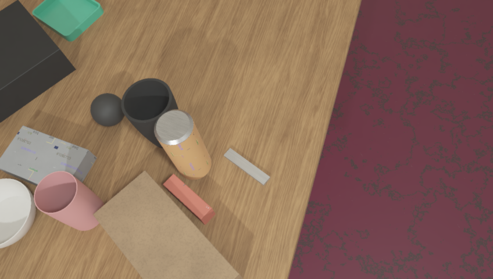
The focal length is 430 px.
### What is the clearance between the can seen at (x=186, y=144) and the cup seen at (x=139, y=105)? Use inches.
0.6 inches

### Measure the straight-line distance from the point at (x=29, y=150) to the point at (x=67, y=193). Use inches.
4.2 inches

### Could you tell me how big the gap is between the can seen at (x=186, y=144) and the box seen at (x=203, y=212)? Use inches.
0.4 inches

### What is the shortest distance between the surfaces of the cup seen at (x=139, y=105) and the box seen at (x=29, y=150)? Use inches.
3.5 inches

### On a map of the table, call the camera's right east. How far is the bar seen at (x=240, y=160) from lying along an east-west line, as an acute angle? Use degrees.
40 deg

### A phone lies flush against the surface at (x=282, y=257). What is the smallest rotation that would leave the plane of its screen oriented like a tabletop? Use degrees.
0 deg

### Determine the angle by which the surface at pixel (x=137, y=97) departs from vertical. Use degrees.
3 deg

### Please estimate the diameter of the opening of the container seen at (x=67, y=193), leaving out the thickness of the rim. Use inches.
2.3 inches

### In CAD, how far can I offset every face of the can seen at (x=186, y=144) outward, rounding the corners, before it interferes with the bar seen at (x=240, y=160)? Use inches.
0.8 inches

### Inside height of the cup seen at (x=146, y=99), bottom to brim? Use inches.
3.9 inches

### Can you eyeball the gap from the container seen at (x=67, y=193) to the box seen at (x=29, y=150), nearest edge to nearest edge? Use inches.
0.2 inches

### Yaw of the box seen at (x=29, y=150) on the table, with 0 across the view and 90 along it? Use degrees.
23 deg

